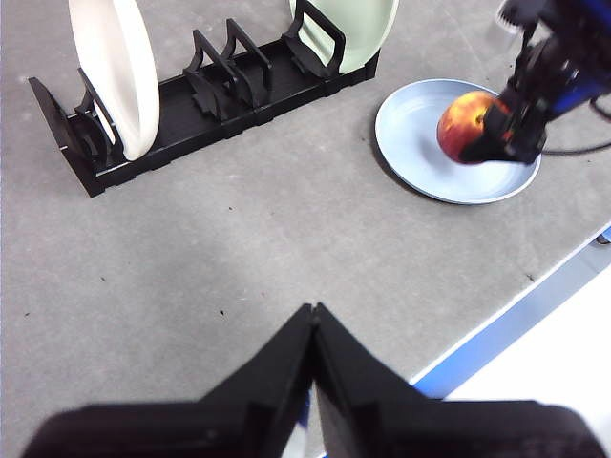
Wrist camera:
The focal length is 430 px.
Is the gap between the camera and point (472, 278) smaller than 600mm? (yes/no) Yes
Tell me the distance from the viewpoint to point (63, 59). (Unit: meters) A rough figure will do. 0.60m
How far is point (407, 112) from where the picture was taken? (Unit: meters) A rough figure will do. 0.57m
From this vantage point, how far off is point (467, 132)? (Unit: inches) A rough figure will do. 18in
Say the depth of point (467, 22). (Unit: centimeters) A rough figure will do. 69cm
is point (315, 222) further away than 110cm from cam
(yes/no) No
